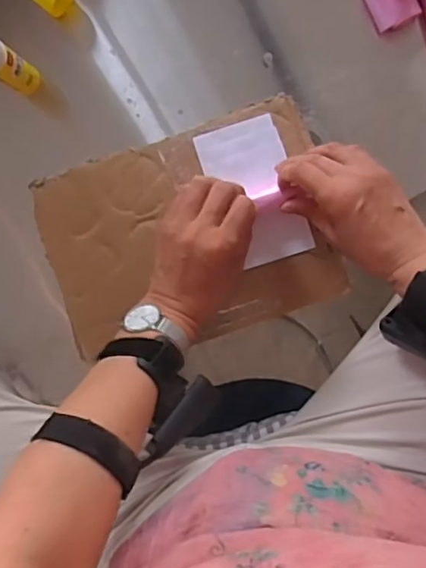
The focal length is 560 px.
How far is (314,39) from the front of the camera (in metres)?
0.594

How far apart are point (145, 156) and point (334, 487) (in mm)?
350

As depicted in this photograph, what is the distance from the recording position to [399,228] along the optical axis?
461mm

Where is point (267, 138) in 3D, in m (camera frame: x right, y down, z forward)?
(0.054, -0.146, 0.556)

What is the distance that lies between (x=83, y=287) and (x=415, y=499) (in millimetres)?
353

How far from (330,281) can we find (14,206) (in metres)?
0.331

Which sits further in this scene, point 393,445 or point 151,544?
point 393,445

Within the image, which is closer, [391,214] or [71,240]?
[391,214]

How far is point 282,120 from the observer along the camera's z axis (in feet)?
1.813

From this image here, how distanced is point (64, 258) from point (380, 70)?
0.372 m

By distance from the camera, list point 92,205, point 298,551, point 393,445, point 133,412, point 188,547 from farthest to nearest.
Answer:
point 92,205
point 393,445
point 133,412
point 188,547
point 298,551

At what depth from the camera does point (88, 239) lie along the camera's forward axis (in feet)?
1.845

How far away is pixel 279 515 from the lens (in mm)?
386

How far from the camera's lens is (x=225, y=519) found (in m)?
0.386

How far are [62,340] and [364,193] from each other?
0.337m

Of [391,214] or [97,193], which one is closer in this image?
[391,214]

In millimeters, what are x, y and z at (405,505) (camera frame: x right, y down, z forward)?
(147, 168, 430)

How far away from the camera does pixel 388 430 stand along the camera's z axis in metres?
0.516

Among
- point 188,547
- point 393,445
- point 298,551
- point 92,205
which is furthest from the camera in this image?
point 92,205

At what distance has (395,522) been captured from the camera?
1.340ft

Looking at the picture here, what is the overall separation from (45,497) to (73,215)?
0.290 m

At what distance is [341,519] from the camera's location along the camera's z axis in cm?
39.4

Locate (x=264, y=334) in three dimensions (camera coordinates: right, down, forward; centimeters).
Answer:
(10.0, 9.8, 109.3)
